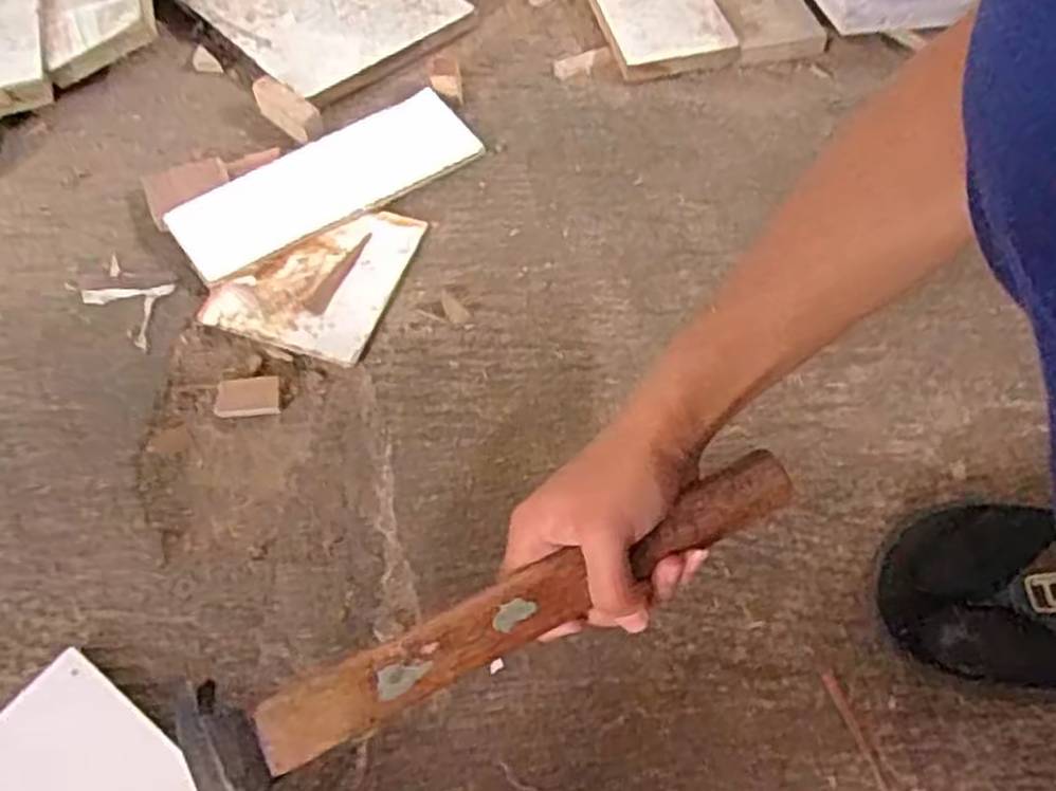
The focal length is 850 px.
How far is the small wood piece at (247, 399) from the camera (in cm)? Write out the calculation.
Endpoints: (214, 399), (281, 395)
Physical size ≈ 4.5 cm
Apparent size = √((281 − 214)² + (399 − 395)²) = 67 px
Distance = focal length × physical size / apparent size = 850 × 4.5 / 67 = 57.1 cm
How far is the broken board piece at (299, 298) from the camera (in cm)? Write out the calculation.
Endpoints: (211, 289), (370, 339)
Physical size ≈ 12.2 cm
Apparent size = √((370 − 211)² + (339 − 289)²) = 167 px
Distance = focal length × physical size / apparent size = 850 × 12.2 / 167 = 62.1 cm
